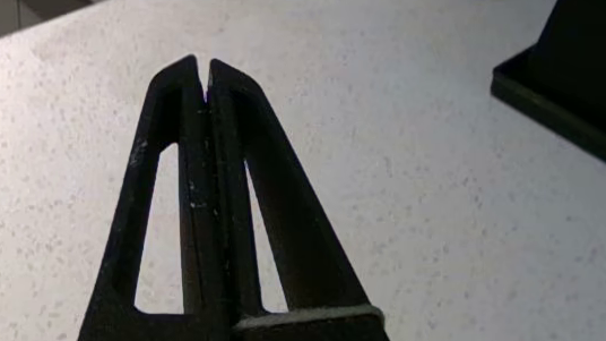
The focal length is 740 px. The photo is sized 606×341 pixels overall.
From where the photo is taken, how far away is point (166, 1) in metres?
0.532

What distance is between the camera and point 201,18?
1.724ft

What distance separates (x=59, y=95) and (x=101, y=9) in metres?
0.103

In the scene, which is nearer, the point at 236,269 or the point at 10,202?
the point at 236,269

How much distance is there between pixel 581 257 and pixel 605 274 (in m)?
0.013

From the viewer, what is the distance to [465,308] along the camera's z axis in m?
0.385

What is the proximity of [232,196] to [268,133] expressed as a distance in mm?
20

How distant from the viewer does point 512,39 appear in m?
0.579

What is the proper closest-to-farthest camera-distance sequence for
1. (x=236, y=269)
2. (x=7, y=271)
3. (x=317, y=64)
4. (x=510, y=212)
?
(x=236, y=269) < (x=7, y=271) < (x=510, y=212) < (x=317, y=64)

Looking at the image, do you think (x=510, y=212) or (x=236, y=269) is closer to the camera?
(x=236, y=269)

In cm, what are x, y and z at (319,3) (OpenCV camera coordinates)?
(1.1, -12.6, 56.7)

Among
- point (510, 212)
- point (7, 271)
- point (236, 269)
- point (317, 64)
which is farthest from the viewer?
point (317, 64)

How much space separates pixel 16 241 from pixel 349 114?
0.731 ft

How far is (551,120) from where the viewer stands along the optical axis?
499mm

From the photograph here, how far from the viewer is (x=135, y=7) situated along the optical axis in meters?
0.520

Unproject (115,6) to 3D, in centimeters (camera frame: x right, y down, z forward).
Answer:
(-13.5, -11.9, 51.6)

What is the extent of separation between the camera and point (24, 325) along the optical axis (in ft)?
1.047

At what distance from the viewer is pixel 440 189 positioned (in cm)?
44.3

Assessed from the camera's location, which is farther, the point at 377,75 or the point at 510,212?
the point at 377,75

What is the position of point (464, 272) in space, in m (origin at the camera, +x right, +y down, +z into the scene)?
(0.078, 0.051, 0.402)

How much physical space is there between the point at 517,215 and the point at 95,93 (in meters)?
0.252

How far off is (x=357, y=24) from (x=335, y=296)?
0.484 metres

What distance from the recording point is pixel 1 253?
34.3cm
